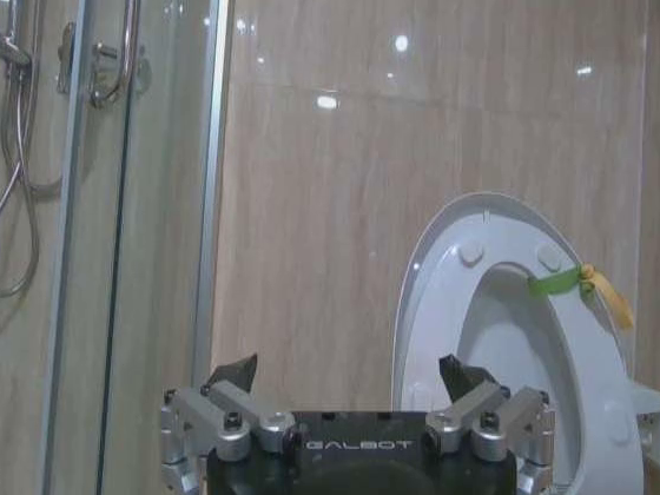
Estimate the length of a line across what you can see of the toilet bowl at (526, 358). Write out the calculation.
Physical size: about 35.8 cm
Endpoints: (394, 358), (620, 358)
Size in the image = 620 - 394 = 226 px
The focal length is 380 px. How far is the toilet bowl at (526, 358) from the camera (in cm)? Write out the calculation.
Distance from the camera = focal length * physical size / size in the image = 380 * 35.8 / 226 = 60.2 cm
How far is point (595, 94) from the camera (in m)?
0.963
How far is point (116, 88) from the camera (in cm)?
56.1
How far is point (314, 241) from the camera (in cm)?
95.1
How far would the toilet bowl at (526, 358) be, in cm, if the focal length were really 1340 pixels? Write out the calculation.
Distance from the camera = focal length * physical size / size in the image = 1340 * 35.8 / 226 = 212.3 cm
